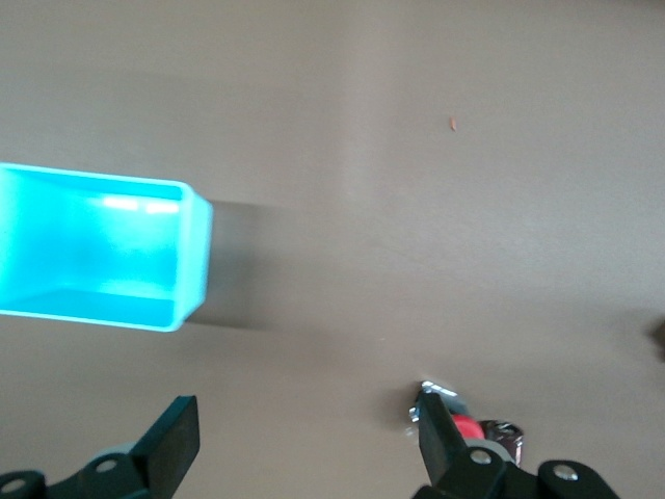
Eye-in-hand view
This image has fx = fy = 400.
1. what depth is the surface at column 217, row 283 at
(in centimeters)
35.6 centimetres, roughly.
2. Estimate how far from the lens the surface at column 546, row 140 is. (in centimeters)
Close to 34.8 centimetres.
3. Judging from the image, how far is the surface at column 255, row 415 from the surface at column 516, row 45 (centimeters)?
roughly 39.8 centimetres
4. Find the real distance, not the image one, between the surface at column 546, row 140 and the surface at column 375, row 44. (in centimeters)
Somewhere around 17.0 centimetres.
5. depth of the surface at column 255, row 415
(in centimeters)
It's about 36.1 centimetres away.
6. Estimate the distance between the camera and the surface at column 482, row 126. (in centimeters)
It's roughly 34.8 centimetres from the lens.
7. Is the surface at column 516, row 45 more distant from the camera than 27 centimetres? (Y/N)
Y
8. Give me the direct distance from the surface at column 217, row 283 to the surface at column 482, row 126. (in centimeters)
It comes to 26.9 centimetres.
